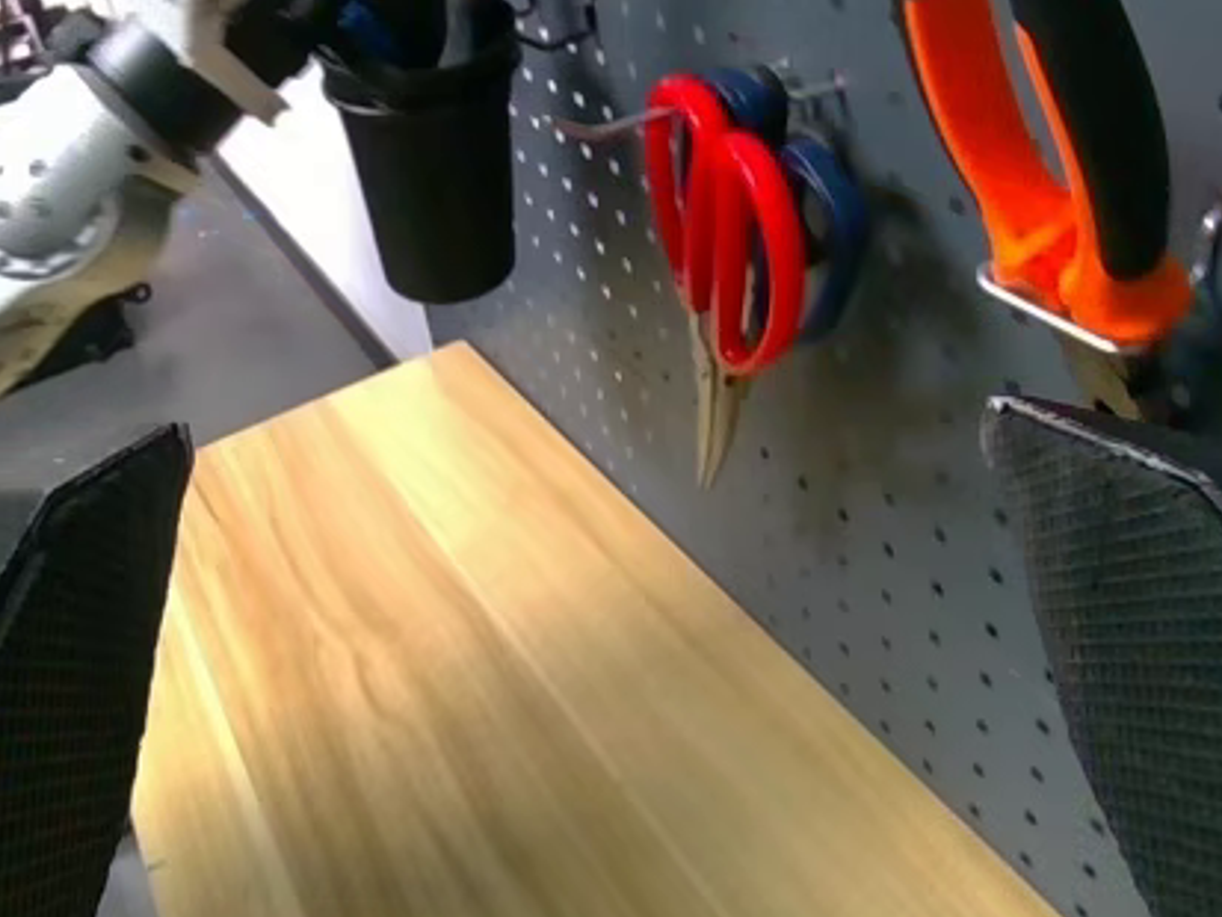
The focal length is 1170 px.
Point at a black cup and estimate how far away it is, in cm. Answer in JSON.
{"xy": [427, 125], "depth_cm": 44.4}
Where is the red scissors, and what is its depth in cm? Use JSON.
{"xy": [717, 190], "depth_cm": 33.0}
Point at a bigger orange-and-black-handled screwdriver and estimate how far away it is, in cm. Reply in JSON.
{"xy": [1084, 244], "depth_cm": 22.3}
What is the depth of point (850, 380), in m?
0.40
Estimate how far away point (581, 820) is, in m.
0.48
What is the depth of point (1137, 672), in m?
0.08
